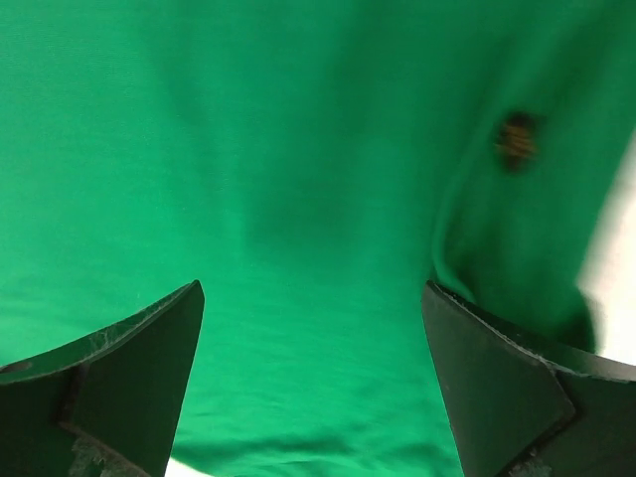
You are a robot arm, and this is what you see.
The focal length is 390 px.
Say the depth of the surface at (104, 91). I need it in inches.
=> 6.1in
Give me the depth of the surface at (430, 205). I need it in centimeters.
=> 13.9cm
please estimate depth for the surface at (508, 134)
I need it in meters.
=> 0.122m
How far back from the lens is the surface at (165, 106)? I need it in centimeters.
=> 15.0cm
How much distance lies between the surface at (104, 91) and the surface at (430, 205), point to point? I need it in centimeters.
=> 13.5cm
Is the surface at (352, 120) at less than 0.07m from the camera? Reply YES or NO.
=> NO
